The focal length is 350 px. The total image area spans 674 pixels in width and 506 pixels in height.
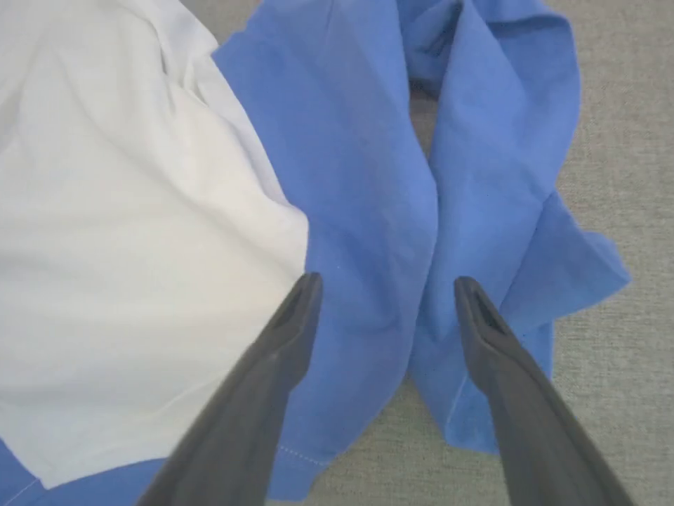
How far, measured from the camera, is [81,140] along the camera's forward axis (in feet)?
0.598

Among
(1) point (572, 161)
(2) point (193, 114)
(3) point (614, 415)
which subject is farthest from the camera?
(2) point (193, 114)

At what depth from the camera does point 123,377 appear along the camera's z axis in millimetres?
157

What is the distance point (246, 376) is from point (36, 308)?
15.5 centimetres

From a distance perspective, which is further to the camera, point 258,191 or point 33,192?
point 33,192

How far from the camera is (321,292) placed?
0.342ft

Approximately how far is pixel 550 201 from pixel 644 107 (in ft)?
0.222

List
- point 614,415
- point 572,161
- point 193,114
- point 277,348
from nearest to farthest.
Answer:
point 277,348
point 614,415
point 572,161
point 193,114

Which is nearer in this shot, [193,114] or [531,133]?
[531,133]

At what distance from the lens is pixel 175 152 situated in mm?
158

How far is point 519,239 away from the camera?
0.124m

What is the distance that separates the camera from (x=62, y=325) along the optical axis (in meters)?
0.168

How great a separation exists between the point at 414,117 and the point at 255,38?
0.268ft

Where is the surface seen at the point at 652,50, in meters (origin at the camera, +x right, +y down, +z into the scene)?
(0.143, -0.093, 0.138)

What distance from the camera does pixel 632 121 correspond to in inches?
5.23

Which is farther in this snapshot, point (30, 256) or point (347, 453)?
point (30, 256)

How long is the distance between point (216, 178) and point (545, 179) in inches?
5.18

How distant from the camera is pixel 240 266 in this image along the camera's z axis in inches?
6.10

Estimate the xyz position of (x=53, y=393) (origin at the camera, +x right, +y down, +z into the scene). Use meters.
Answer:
(-0.126, 0.063, 0.165)

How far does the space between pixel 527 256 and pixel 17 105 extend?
27.0cm

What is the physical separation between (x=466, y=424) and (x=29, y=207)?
0.714 feet

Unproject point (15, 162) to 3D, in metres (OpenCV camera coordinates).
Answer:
(-0.163, -0.046, 0.189)

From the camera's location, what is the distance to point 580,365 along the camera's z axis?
11.9 cm
